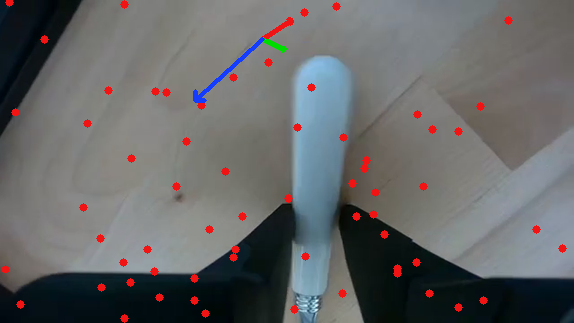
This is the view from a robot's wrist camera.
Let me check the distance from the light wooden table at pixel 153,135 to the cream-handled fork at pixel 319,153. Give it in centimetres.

6.4

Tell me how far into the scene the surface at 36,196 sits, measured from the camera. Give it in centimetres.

12.4

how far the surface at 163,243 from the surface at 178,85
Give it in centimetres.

6.6

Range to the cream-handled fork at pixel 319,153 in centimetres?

9.6

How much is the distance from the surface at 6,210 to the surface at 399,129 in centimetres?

16.9

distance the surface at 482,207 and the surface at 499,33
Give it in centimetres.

5.8

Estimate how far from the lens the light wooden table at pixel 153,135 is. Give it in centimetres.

11.1

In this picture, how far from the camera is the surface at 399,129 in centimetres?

10.0

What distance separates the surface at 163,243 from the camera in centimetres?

12.3

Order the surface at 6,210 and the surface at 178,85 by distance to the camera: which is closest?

surface at 178,85

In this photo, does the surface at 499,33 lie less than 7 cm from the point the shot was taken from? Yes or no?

no

